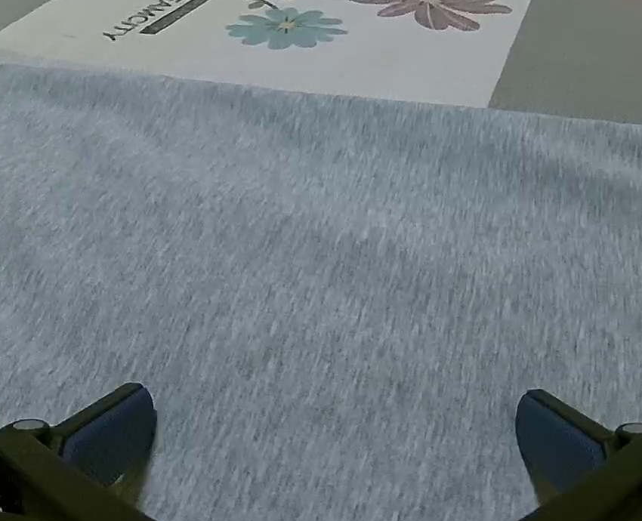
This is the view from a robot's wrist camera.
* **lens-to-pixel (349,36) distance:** 31.7 centimeters
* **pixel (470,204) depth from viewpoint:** 19.8 centimeters
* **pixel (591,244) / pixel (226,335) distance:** 12.8 centimeters
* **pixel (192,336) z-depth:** 16.0 centimeters
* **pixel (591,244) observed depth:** 18.3 centimeters
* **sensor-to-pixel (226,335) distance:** 16.1 centimeters
